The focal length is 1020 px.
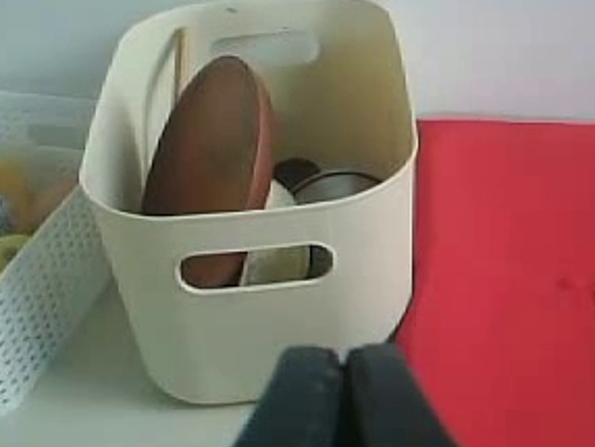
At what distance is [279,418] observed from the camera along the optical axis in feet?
0.323

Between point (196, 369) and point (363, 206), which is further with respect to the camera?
point (196, 369)

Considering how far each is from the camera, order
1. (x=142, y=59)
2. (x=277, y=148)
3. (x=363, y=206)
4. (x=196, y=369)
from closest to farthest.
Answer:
(x=363, y=206)
(x=196, y=369)
(x=142, y=59)
(x=277, y=148)

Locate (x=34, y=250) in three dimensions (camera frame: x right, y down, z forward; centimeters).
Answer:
(-14.9, 1.5, 59.3)

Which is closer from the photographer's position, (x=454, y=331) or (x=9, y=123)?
(x=454, y=331)

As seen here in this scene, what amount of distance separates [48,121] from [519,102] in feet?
1.091

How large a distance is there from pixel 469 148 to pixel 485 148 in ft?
0.038

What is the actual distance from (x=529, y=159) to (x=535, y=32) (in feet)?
0.283

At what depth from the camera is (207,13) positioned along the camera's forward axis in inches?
26.86

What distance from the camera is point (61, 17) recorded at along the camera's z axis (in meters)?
0.725

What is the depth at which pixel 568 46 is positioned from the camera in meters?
0.678

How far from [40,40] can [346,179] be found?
268 millimetres

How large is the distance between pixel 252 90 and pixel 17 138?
26.9cm

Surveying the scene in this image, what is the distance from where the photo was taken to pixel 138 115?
62.8 centimetres

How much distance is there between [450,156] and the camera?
2.267 ft

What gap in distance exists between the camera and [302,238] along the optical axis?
1.630 feet

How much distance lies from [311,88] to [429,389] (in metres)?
0.255

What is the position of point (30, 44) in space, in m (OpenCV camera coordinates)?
(-0.193, -0.130, 0.743)

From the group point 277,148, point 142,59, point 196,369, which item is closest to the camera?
point 196,369

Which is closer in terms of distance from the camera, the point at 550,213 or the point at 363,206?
the point at 363,206

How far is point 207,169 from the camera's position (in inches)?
22.40

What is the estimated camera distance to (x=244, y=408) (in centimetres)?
58.6

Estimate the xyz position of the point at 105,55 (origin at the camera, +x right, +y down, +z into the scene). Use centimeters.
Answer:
(-13.9, -12.2, 73.9)
